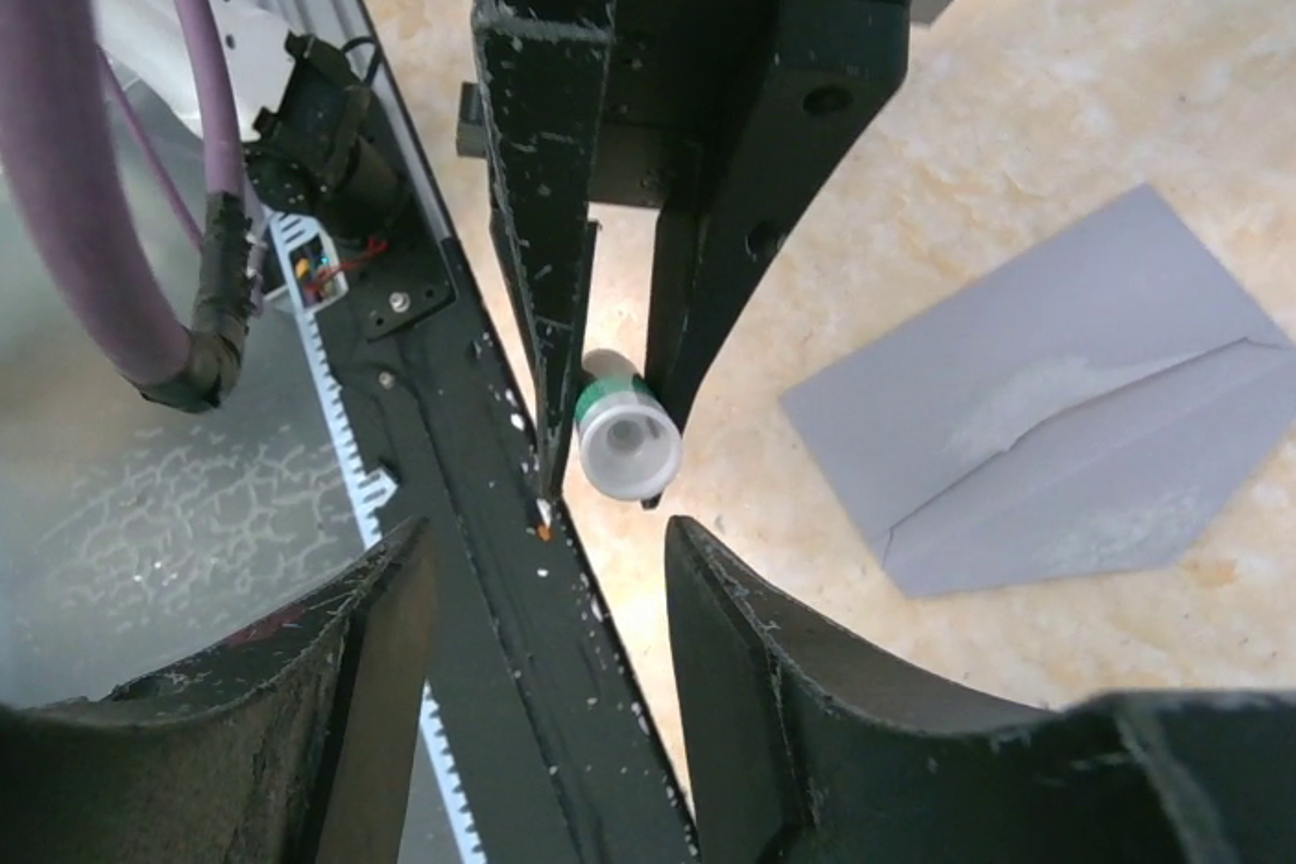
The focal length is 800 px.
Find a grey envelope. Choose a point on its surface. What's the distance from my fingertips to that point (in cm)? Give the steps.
Where the fingertips would meet: at (549, 536), depth ≈ 14.9 cm
Grey envelope: at (1040, 434), depth ≈ 40.6 cm
Ahead = object depth - fingertip depth = 40.6 - 14.9 = 25.7 cm
Right of the fingertips ≈ 24.5 cm
Down from the fingertips ≈ -1.6 cm
Straight-line distance = √(ahead² + right² + down²) = √(25.7² + 24.5² + (-1.6)²) = 35.5 cm
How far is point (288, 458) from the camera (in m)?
0.547
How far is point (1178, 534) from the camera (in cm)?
37.5
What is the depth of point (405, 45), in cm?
60.7
